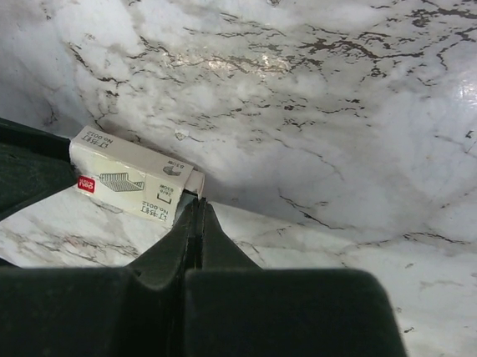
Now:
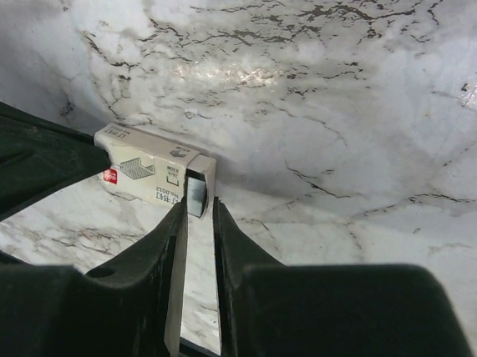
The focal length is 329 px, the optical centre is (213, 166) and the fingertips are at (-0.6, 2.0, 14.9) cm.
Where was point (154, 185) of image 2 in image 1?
[140, 199]
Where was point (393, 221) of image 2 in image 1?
[386, 255]
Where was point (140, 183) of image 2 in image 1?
[123, 196]
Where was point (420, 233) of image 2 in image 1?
[412, 268]
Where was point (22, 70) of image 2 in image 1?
[3, 76]
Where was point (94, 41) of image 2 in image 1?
[80, 53]
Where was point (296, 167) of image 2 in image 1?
[289, 196]
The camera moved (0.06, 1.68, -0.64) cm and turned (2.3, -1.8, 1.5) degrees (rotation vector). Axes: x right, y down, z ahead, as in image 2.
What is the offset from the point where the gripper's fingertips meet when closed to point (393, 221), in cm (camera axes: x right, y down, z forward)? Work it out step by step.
In image 1: (386, 255)
Lens distortion: small
Without the rotation = (386, 255) rotated by (-2.3, 1.8, -1.5) degrees = (404, 266)
Parallax in y = 266 - 221 = 45 px
Pixels from centre = 266 - 166 = 100 px
Depth = (focal length * move down - pixels from centre * move ahead) / parallax = (329 * 1.68 - 100 * (-0.64)) / 45 = (552.72 - (-64)) / 45 = 616.72 / 45 = 13.7 cm
Right of the camera = (x - centre x) * depth / focal length = (393 - 213) * 13.7 / 329 = 7.5 cm
Down from the camera = (y - centre y) * depth / focal length = (221 - 166) * 13.7 / 329 = 2.3 cm
From the fingertips = (right, down, depth) - fingertips = (7.5, 2.3, 13.7) - (-0.6, 2.0, 14.9) = (8.1, 0.3, -1.2) cm
If I closed now, would that point be between the fingertips? no
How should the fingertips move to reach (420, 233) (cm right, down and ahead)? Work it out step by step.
In image 1: (412, 268)
Lens distortion: small
Without the rotation = (412, 268) rotated by (-2.3, 1.8, -1.5) degrees = (432, 279)
Parallax in y = 279 - 233 = 46 px
Pixels from centre = 279 - 166 = 113 px
Depth = (focal length * move down - pixels from centre * move ahead) / parallax = (329 * 1.68 - 113 * (-0.64)) / 46 = (552.72 - (-72.32)) / 46 = 625.04 / 46 = 13.6 cm
Right of the camera = (x - centre x) * depth / focal length = (420 - 213) * 13.6 / 329 = 8.6 cm
Down from the camera = (y - centre y) * depth / focal length = (233 - 166) * 13.6 / 329 = 2.8 cm
From the fingertips = (right, down, depth) - fingertips = (8.6, 2.8, 13.6) - (-0.6, 2.0, 14.9) = (9.2, 0.8, -1.3) cm
If I closed now, would that point be between the fingertips? no
